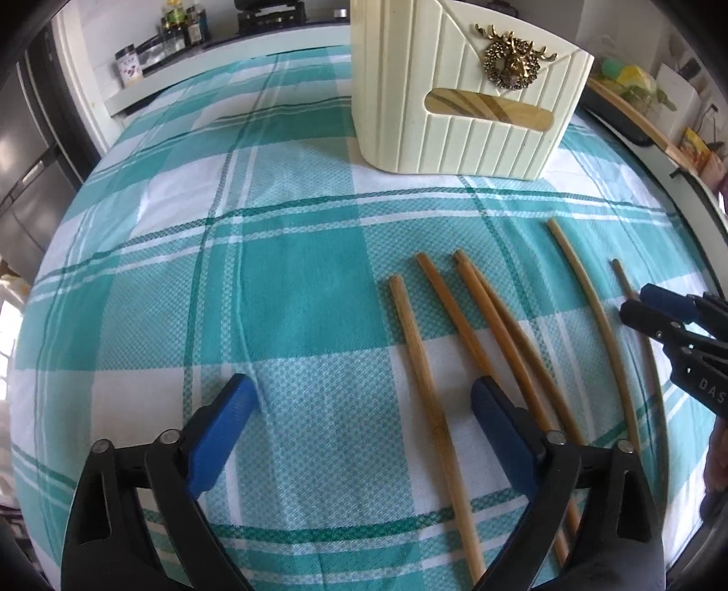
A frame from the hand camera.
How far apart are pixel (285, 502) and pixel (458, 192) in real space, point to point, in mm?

197 mm.

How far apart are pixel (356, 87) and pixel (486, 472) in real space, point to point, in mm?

251 mm.

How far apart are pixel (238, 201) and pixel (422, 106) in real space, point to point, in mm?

130 mm.

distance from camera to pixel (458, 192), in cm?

16.9 cm.

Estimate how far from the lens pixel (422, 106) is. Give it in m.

0.131 m.

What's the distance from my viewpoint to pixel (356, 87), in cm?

16.7 cm.

